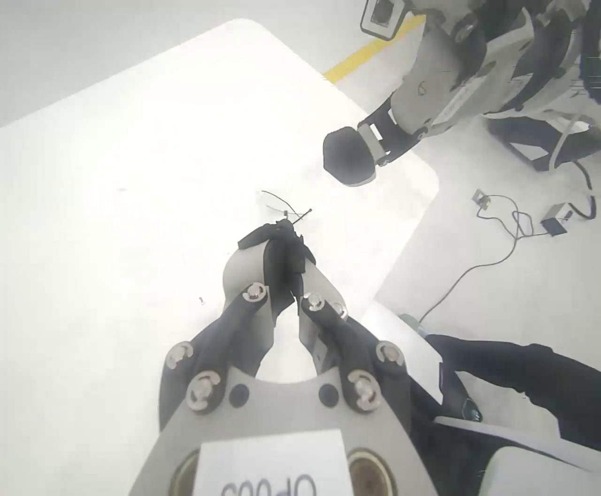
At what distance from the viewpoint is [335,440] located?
5.2 cm

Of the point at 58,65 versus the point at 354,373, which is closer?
the point at 354,373

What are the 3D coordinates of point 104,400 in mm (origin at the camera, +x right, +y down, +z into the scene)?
(-217, 181, 246)

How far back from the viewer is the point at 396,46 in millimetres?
1694

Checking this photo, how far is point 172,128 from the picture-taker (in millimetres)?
358

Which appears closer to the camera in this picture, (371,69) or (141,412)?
(141,412)

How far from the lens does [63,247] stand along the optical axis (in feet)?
0.91

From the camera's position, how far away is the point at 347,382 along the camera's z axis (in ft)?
0.20

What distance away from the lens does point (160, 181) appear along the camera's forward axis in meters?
0.33

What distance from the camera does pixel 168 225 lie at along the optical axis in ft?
1.03

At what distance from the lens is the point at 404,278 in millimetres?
1154

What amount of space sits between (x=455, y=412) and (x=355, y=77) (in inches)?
74.84

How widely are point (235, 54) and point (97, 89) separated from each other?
262 mm

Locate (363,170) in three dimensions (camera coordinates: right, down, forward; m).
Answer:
(0.065, -0.067, 0.183)

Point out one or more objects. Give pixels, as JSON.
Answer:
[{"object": "tie", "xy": [303, 216]}]

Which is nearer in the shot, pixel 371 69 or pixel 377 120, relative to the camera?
pixel 377 120

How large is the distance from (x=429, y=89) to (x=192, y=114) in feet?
1.23

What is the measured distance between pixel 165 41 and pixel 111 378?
1.78 meters
